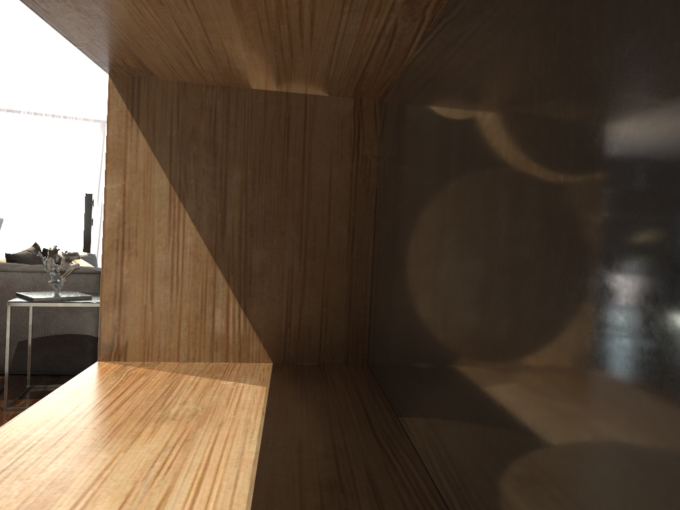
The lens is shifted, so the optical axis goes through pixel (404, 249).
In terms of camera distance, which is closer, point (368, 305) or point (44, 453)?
point (44, 453)

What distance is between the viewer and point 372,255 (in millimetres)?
629

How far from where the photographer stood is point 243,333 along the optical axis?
606mm

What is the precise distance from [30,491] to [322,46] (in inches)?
13.5

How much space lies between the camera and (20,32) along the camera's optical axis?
4783 mm

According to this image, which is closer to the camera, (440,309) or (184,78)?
(440,309)

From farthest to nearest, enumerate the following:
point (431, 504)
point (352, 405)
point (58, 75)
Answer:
point (58, 75) > point (352, 405) > point (431, 504)

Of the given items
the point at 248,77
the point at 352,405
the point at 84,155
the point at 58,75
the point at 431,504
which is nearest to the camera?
the point at 431,504

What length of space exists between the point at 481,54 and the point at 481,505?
0.68ft

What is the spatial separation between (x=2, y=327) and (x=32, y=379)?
36 centimetres

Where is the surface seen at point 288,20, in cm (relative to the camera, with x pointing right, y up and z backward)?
(-8, 16, -40)

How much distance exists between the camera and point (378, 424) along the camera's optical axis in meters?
0.43

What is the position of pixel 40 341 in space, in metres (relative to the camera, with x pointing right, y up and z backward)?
(-2.23, -0.57, -3.58)

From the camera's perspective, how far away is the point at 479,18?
0.29 m

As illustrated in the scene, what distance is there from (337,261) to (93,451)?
311mm

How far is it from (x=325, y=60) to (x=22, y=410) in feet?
10.8

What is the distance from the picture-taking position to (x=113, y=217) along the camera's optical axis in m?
0.58

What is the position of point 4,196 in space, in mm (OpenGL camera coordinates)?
(-5682, 743, -8300)

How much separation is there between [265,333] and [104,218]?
19cm

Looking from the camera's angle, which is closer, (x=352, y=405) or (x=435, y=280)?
(x=435, y=280)

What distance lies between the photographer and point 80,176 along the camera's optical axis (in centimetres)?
869

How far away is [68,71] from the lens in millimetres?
5985

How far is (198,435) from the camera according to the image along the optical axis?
392 mm
